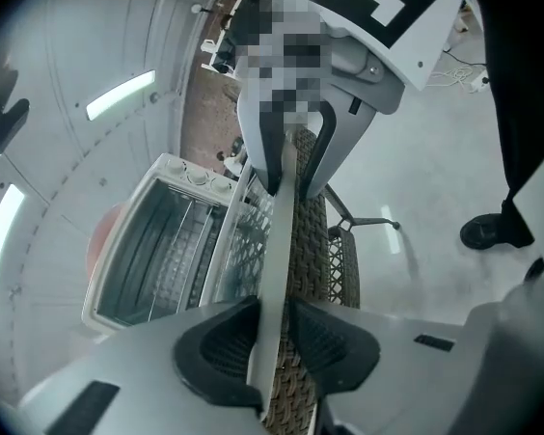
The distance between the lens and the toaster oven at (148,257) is 14.0 in.
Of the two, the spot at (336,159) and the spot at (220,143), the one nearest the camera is the spot at (336,159).
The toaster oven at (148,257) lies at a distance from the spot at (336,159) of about 20.5 in.
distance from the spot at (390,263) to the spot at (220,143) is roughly 161.9 in
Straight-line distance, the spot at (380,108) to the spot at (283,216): 4.7 in.
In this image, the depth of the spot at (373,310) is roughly 21.1 in.
